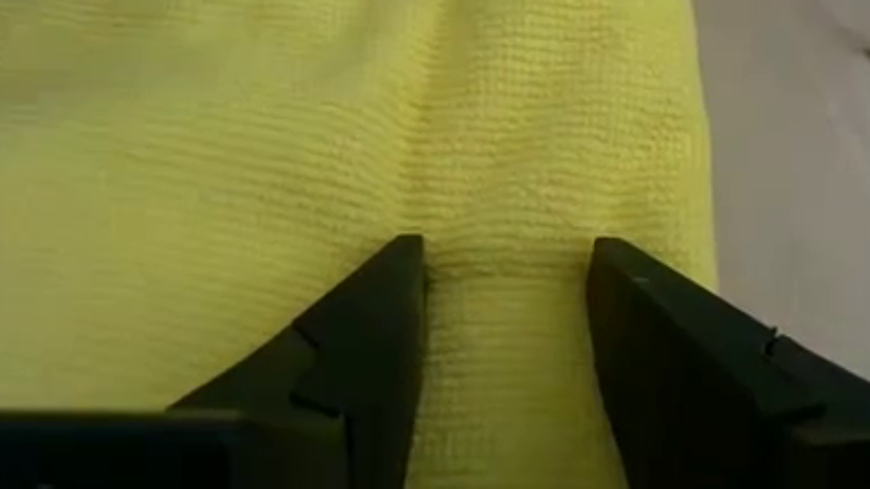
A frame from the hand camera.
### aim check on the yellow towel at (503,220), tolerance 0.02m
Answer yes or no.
Yes.

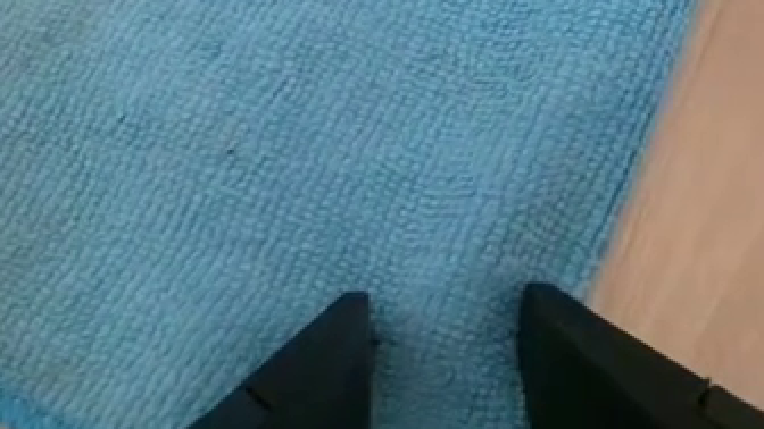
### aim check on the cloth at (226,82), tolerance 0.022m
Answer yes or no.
No.

